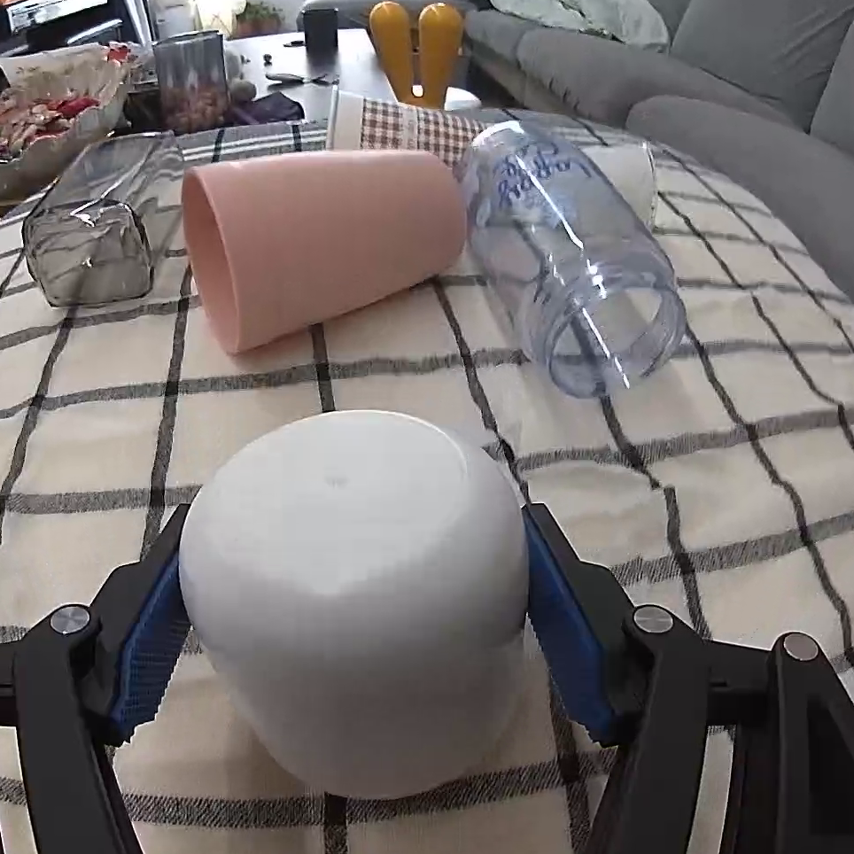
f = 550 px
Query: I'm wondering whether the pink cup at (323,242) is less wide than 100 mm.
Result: yep
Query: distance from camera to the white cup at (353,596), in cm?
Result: 7.4 cm
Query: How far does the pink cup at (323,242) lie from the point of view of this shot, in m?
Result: 0.189 m
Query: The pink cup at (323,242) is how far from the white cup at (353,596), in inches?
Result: 5.5 in
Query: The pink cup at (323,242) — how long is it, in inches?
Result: 4.8 in
